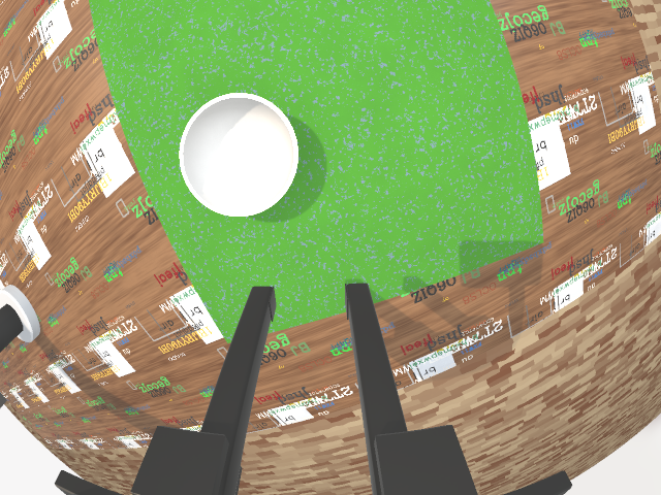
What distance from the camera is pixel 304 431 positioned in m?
1.405

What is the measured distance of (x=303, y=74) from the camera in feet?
0.643

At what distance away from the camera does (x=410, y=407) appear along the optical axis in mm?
1334

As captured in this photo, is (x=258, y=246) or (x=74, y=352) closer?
(x=258, y=246)

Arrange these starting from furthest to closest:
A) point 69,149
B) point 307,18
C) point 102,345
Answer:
point 102,345, point 69,149, point 307,18

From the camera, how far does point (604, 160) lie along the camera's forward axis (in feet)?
0.690

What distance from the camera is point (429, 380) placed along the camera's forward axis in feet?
4.137

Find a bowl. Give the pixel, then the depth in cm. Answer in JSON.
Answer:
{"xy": [239, 155], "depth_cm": 21.4}

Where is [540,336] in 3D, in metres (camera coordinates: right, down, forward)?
(1.011, 0.430, 1.190)

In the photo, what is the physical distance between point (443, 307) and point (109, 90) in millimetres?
360

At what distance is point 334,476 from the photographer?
1.617 m

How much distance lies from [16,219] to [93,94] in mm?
206

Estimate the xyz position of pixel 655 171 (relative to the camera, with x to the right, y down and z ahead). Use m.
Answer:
(0.388, -0.091, 0.209)

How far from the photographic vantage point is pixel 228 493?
0.057 m

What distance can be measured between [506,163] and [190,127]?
0.242 meters

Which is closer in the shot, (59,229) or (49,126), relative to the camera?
(49,126)

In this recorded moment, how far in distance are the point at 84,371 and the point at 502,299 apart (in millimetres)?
544

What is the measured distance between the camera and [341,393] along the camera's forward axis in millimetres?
308
